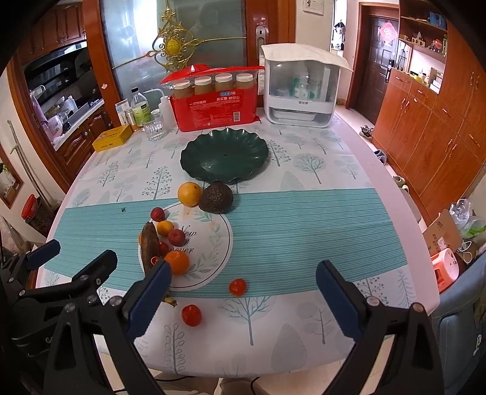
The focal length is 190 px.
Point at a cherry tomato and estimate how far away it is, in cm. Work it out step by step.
Pixel: (237, 286)
Opposite edges: (231, 294), (245, 280)
Apparent size = sqrt((245 - 231)**2 + (294 - 280)**2) = 20 px
Physical size ~ 3.2 cm
Distance from the camera = focal length * physical size / apparent size = 190 * 3.2 / 20 = 30.4 cm
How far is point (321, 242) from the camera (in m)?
0.34
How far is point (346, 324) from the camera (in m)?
0.07
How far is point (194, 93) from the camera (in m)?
0.51
